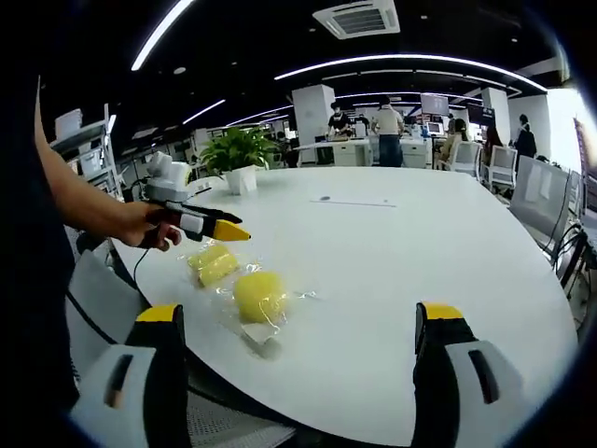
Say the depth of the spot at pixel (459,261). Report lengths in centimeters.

27.7

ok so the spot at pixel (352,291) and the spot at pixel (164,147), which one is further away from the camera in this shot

spot at pixel (164,147)

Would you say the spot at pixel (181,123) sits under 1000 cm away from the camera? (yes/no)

yes

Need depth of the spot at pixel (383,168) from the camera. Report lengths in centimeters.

100.0

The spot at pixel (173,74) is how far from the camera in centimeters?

218.6

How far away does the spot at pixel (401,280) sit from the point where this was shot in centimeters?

28.2

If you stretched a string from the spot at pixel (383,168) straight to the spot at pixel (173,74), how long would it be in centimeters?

372.9

